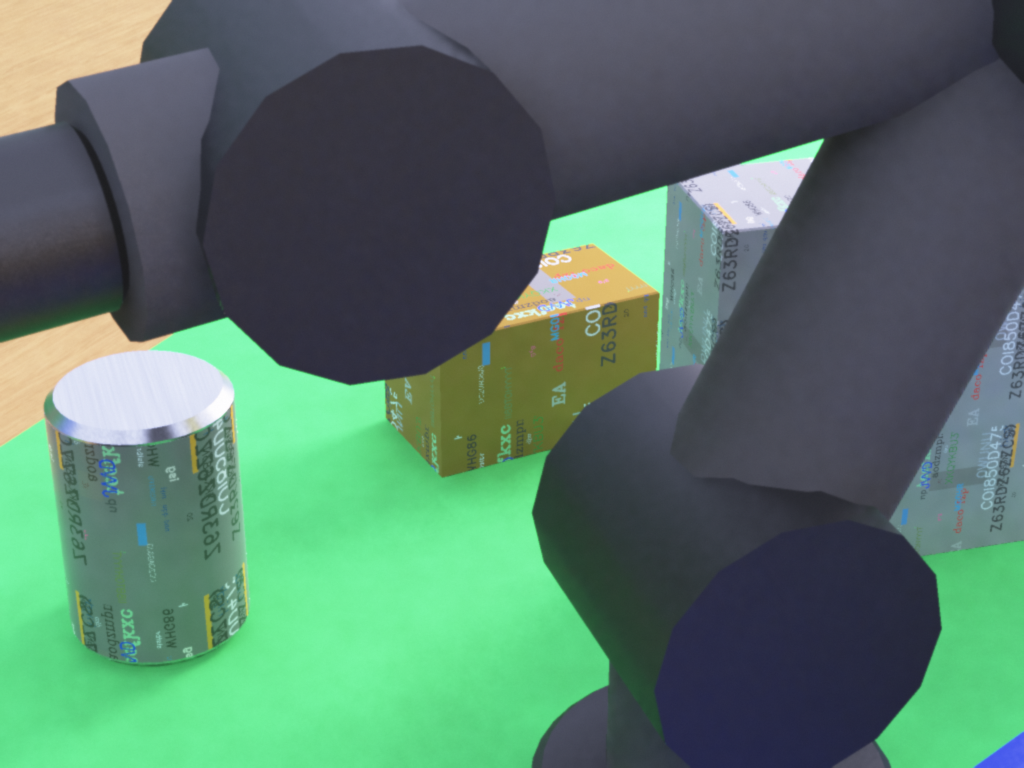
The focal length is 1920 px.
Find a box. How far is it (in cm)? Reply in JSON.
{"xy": [532, 366], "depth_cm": 90.6}
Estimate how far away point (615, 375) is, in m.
0.932
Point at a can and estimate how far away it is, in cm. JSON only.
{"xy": [149, 506], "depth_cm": 73.9}
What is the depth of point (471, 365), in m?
0.889
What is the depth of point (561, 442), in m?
0.646
